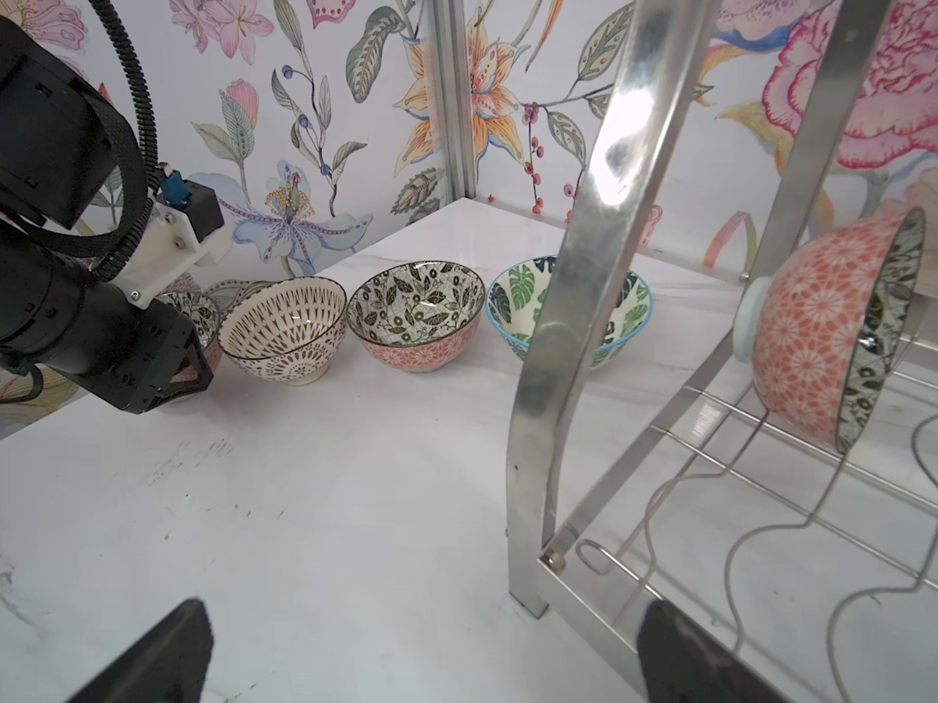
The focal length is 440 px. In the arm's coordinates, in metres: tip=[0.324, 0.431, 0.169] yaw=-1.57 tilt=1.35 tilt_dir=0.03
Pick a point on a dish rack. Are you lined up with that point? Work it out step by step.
Dish rack: at (576, 341)
Spot straight below the gripper: below the image
Gap right in the image ≈ 0.051 m
Gap up in the image ≈ 0.075 m
Image right, in the arm's axes = (cos(yaw), sin(yaw)) = (cos(-1.57), sin(-1.57)) = (0.001, -1.000)
Image up, in the arm's axes = (-sin(yaw), cos(yaw)) = (1.000, 0.001)
Move = gap right × image right + gap up × image up = 0.051 × (0.001, -1.000) + 0.075 × (1.000, 0.001) = (0.075, -0.051) m
New position = tip + move = (0.324, 0.431) + (0.075, -0.051) = (0.399, 0.380) m
Length of the move = √(0.075² + (-0.051)²) = 0.091 m
Lined up (within 0.02 m)? 0.091 ≥ 0.02, so no
